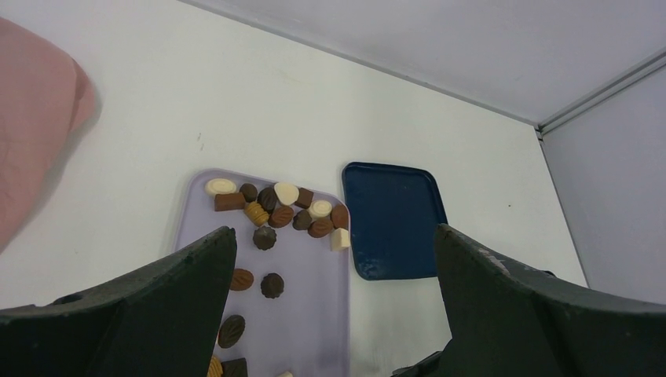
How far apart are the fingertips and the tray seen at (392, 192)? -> Approximately 420 mm.
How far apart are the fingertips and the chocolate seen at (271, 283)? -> Approximately 282 mm.
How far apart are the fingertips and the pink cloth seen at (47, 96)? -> Approximately 374 mm.
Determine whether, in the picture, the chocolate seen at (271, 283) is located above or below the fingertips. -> Below.
